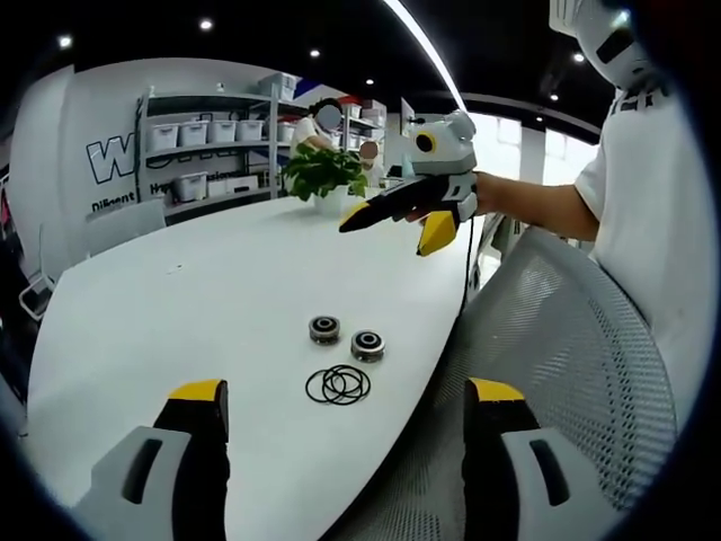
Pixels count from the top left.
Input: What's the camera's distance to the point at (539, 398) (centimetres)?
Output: That's 11.4 cm.
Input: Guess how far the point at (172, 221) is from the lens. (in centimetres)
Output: 197.4 cm from the camera.
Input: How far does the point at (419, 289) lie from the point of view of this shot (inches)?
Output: Roughly 17.3 in.
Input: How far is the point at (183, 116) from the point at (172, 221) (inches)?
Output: Around 47.7 in, point to point.
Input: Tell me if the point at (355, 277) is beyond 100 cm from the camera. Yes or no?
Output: no
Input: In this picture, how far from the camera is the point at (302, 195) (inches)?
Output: 36.3 in, roughly.
